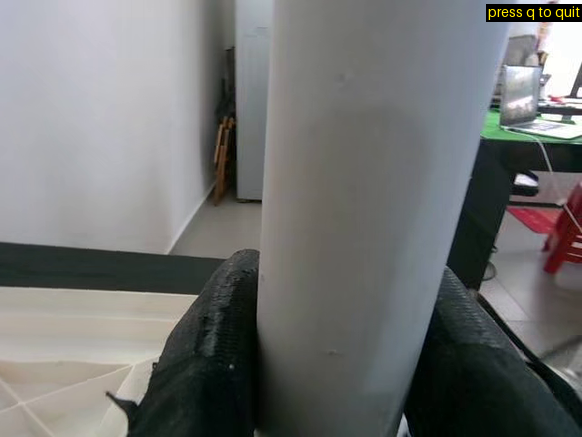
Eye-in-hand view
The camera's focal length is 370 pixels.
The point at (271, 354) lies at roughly 0.06 metres from the camera.
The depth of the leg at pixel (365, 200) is 0.05 metres.
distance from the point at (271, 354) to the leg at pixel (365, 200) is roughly 0.03 metres
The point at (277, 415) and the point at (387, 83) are 0.06 metres apart.
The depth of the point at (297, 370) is 0.06 metres.
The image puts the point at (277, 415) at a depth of 0.07 metres.
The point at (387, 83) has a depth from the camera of 0.05 metres.
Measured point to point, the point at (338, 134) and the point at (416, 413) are 0.05 metres apart.
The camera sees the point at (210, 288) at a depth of 0.07 metres.
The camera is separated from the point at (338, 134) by 0.06 metres.
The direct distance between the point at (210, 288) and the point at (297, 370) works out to 0.02 metres.
